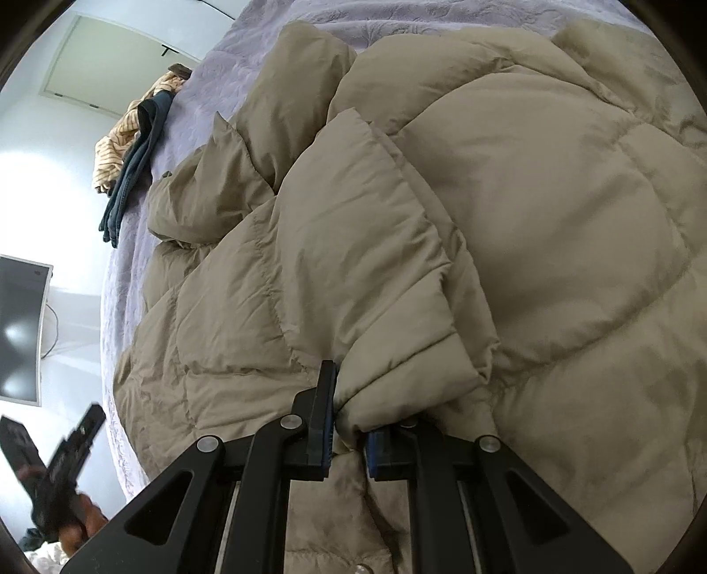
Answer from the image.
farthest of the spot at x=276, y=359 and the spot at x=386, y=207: The spot at x=276, y=359
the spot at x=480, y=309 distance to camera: 8.8 cm
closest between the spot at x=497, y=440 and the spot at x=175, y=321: The spot at x=497, y=440
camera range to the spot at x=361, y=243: 10.0 cm
